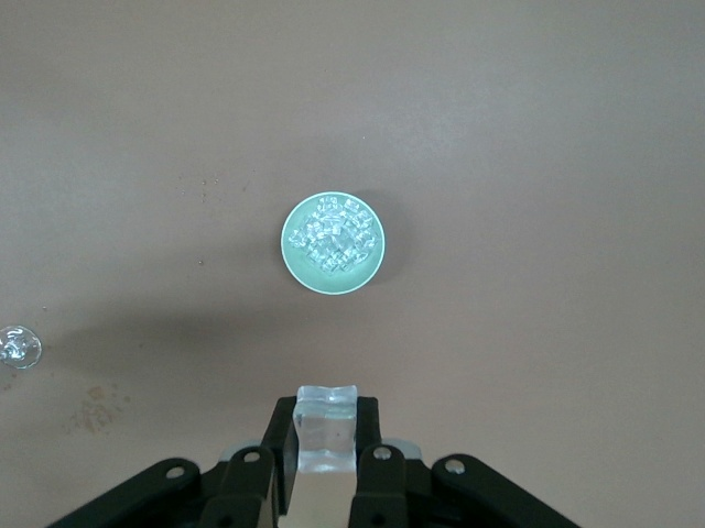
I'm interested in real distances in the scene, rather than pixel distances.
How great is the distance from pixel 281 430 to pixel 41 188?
0.647 meters

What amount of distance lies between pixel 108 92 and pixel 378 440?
2.053 ft

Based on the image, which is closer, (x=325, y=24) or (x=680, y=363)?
(x=325, y=24)

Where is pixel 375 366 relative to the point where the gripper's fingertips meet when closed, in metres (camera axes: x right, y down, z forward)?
(0.041, 0.091, 0.473)

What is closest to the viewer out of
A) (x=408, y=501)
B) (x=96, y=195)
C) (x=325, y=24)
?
(x=408, y=501)

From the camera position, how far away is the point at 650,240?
0.584 m

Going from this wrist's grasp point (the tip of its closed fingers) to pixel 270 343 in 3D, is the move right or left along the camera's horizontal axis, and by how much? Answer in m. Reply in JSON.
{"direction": "left", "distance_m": 0.115}

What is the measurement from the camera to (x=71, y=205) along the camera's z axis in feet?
1.974

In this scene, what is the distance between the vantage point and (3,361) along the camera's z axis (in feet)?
2.143

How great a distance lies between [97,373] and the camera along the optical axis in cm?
65.5

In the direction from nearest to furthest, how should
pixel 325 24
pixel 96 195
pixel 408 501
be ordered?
pixel 408 501, pixel 325 24, pixel 96 195

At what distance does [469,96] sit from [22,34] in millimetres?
591

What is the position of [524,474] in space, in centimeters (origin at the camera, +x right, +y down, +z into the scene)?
(26.9, 33.1, 66.9)

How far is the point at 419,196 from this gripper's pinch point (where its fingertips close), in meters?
0.458

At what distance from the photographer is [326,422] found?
14.2 cm

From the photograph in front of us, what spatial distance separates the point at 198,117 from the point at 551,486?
0.767 metres

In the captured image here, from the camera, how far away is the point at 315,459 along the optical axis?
14.4 centimetres

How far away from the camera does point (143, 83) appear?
0.564 meters

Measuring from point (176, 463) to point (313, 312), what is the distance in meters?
0.513

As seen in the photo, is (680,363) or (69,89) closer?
(69,89)

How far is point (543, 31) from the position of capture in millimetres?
535

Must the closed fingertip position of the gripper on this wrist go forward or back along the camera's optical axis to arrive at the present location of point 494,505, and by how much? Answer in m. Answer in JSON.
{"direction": "back", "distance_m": 0.070}

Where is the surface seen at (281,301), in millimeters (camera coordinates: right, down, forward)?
(-107, 53, 621)

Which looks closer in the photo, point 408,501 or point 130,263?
point 408,501

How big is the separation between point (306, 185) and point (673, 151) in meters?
0.491

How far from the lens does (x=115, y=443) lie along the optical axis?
0.680 meters

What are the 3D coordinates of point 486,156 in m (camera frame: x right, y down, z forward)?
(0.176, -0.146, 0.570)
